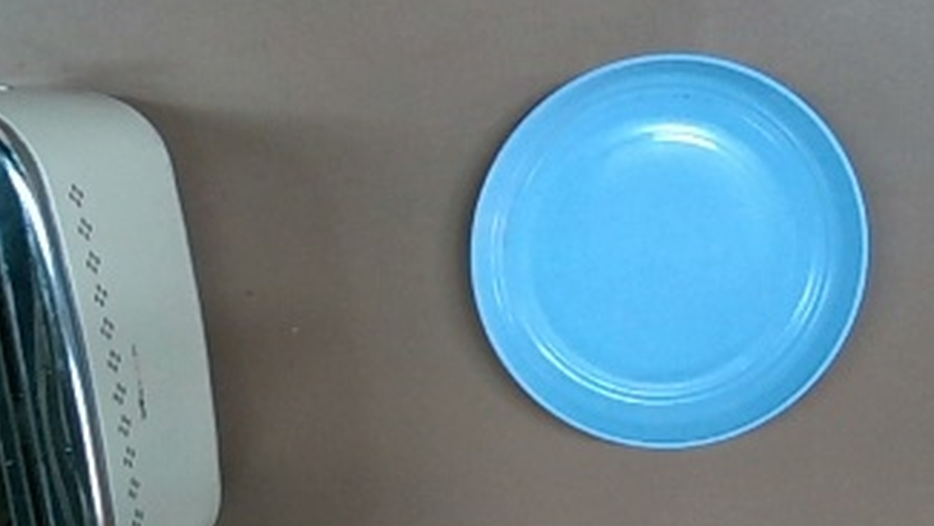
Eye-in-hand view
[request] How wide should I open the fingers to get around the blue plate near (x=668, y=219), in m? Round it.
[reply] 0.20
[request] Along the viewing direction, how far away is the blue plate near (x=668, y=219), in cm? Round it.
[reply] 57
